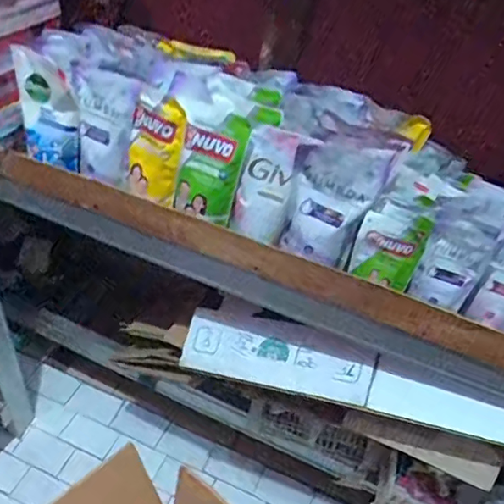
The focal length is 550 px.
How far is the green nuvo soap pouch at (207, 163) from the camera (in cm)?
86.9
